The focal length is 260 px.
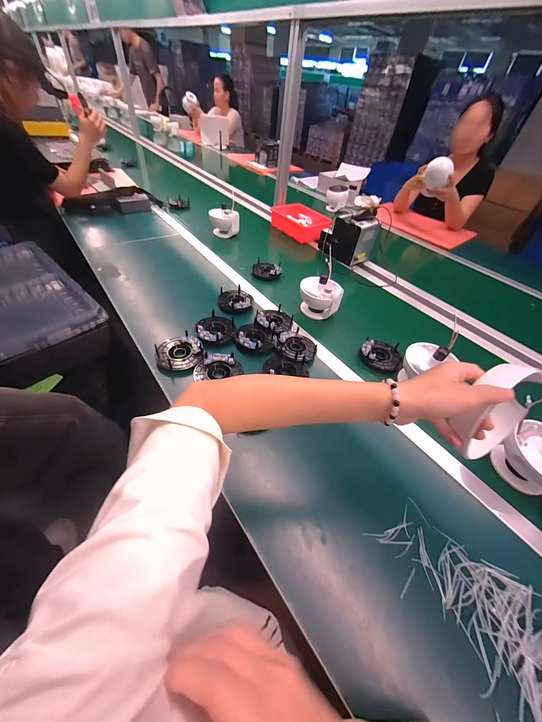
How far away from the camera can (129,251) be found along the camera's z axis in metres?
1.056

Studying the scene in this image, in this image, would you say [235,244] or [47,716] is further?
[235,244]

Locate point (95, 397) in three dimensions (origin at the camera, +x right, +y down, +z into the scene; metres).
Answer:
(-0.599, 0.126, 0.888)

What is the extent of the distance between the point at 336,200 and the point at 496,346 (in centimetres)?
108.8

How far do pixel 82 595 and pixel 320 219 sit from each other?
1.352 meters

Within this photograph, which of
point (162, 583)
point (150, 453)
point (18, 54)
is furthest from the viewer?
point (18, 54)

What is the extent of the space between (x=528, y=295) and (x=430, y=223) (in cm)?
59.3

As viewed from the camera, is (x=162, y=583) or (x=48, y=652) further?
(x=162, y=583)

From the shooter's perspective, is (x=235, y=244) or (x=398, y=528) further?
(x=235, y=244)

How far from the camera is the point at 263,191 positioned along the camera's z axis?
208.2 centimetres

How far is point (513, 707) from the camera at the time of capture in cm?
30.1

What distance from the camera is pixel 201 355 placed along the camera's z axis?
59.1 centimetres

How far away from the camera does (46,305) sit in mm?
798

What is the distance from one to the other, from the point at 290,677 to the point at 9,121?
5.464 feet

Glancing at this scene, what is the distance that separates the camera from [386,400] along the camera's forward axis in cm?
24.4

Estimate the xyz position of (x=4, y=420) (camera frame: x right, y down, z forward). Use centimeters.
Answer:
(-46.0, 10.3, 45.0)

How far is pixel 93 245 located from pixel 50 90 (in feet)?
2.347

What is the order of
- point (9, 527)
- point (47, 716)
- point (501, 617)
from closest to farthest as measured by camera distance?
point (47, 716) → point (501, 617) → point (9, 527)

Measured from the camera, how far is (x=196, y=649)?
155mm

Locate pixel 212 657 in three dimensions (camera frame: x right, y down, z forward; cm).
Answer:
(-3.4, 17.2, 15.1)

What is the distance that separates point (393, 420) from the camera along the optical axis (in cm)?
25.2

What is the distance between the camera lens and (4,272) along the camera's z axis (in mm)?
921

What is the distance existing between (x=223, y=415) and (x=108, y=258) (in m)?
1.079
